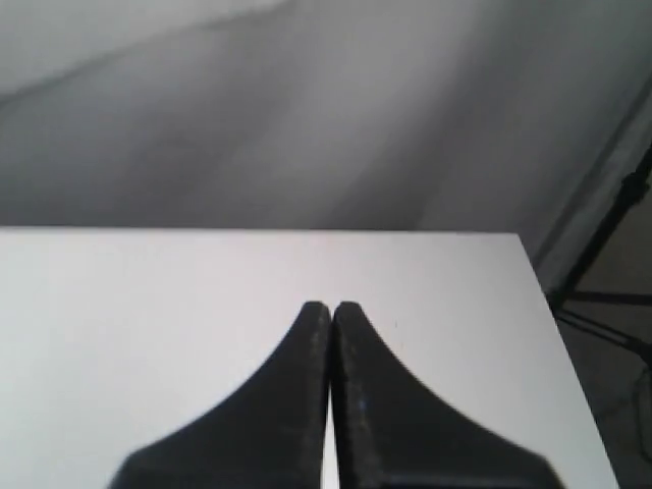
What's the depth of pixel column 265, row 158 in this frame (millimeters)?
771 millimeters.
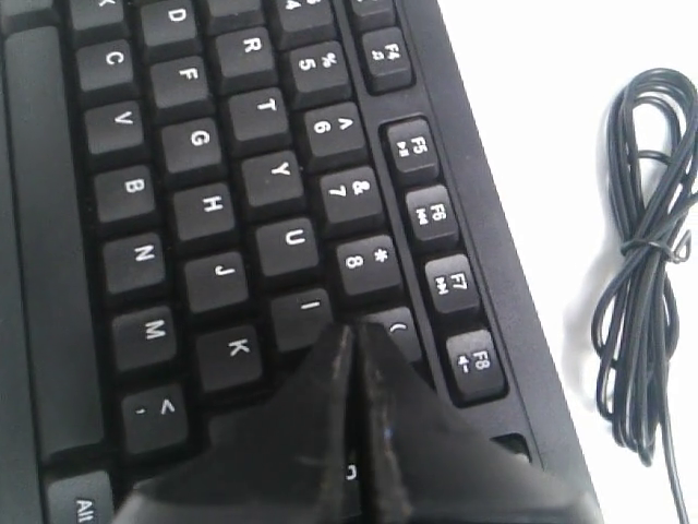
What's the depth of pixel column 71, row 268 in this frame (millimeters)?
136 millimeters.
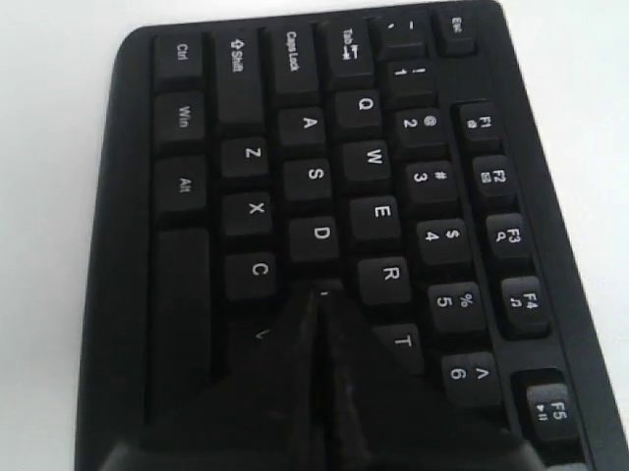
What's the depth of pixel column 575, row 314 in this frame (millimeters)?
137 millimeters.
